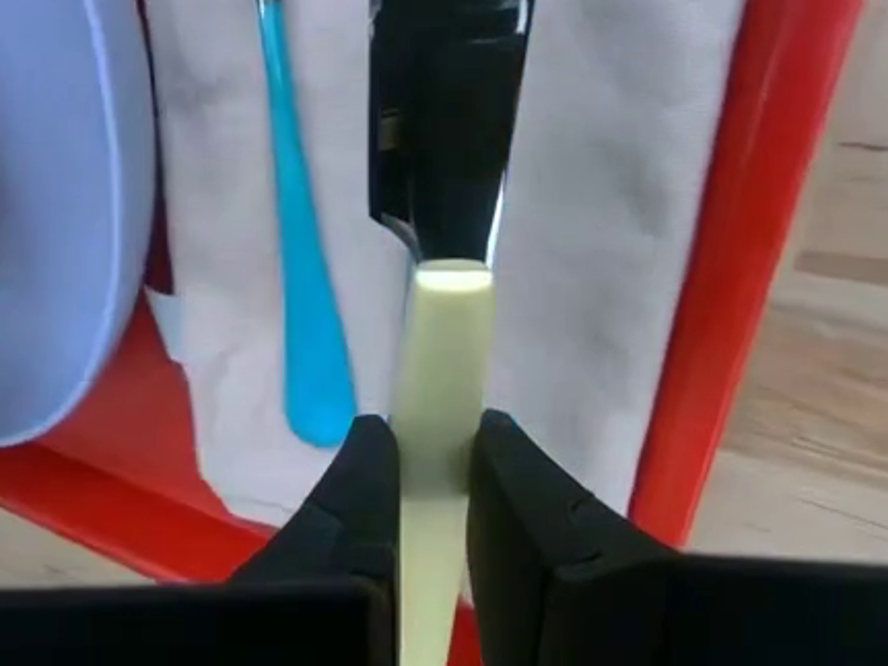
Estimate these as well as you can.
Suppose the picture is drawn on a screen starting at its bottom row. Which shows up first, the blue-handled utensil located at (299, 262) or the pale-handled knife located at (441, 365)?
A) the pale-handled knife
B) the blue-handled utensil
A)
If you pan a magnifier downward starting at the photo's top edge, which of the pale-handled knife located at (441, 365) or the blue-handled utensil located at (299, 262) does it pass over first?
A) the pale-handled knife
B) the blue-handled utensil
B)
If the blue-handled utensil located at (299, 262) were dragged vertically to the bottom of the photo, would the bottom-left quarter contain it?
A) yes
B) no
A)
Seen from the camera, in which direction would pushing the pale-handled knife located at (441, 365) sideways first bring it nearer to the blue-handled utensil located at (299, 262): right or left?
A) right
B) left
B)
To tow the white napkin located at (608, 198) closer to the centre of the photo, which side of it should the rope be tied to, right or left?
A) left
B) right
A)
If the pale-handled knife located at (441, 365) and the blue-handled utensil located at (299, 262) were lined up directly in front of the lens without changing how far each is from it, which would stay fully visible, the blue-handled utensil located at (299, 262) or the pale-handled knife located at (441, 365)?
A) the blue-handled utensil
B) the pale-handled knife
B)
